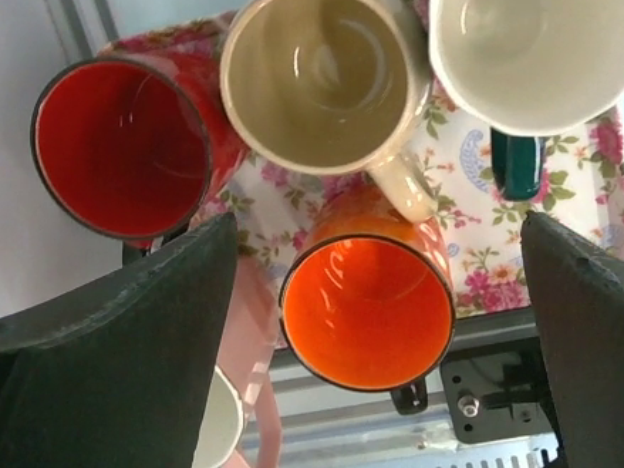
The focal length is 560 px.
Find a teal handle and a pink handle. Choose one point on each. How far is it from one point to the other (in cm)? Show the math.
Teal handle: pixel (519, 167), depth ≈ 23.7 cm
Pink handle: pixel (269, 435), depth ≈ 32.1 cm
Offset in the image plane ≈ 20.1 cm
Depth offset = 32.1 − 23.7 = 8.4 cm
Total distance = √(offset in the image plane² + depth offset²) = √(20.1² + 8.4²) = 21.8 cm
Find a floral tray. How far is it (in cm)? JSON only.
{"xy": [583, 171], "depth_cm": 33.5}
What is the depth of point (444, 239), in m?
0.35
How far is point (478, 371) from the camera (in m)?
0.38
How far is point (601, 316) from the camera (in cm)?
9.4
